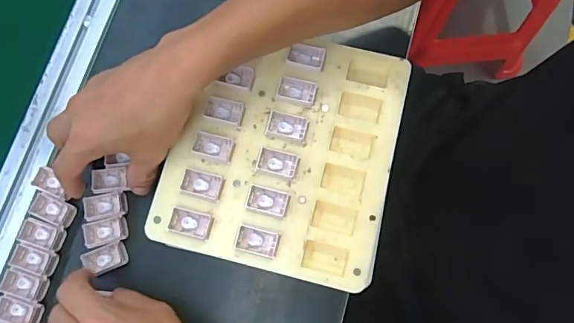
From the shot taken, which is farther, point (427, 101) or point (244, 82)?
point (427, 101)

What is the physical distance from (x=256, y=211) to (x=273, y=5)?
0.155m

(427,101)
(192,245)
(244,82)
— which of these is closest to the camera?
(192,245)

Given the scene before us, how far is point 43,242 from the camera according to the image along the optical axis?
15.27 inches

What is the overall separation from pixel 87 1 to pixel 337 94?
0.284m

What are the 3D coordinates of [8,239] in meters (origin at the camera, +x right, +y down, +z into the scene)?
(-0.249, 0.070, 0.392)

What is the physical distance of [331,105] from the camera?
368mm

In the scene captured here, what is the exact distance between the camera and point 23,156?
16.20 inches

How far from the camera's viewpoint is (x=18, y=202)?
0.402m

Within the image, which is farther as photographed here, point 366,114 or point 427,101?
point 427,101

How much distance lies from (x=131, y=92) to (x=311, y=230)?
0.169 metres

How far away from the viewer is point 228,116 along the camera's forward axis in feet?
1.224

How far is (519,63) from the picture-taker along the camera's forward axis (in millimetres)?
1142

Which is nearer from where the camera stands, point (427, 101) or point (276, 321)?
point (276, 321)

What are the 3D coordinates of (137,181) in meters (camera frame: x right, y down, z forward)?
(-0.127, 0.017, 0.372)

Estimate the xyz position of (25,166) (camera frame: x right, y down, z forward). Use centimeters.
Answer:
(-24.5, 0.5, 41.0)

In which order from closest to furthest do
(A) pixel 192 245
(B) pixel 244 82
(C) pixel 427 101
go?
(A) pixel 192 245 → (B) pixel 244 82 → (C) pixel 427 101

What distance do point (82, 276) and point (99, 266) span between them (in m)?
0.050

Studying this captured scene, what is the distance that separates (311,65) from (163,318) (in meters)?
0.235

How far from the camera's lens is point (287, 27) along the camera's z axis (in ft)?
1.033

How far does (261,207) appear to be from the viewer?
35.4cm

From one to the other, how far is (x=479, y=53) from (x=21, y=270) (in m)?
1.052

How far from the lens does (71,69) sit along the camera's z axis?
43.1 centimetres
